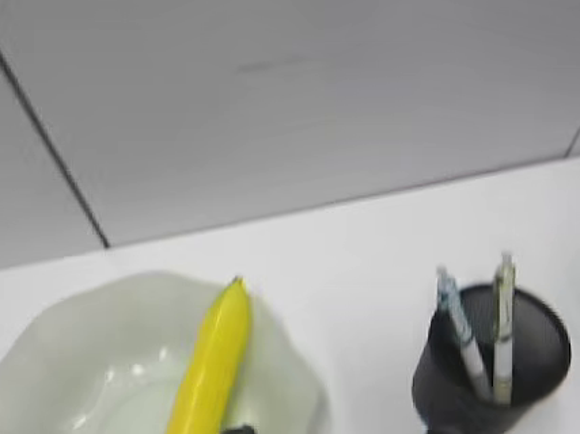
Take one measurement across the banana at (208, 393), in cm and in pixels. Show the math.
Physical size ≈ 3.3 cm
Endpoints: (181, 384), (230, 400)
Size in the image = √((230 − 181)² + (400 − 384)²) = 52 px
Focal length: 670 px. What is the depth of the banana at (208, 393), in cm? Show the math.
Depth = focal length × physical size ÷ size in the image = 670 × 3.3 ÷ 52 = 42.5 cm
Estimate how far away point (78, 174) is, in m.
0.455
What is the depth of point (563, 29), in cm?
44.6
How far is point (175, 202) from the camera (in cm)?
51.0
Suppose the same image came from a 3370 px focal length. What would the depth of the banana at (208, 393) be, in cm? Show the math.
Depth = focal length × physical size ÷ size in the image = 3370 × 3.3 ÷ 52 = 213.9 cm
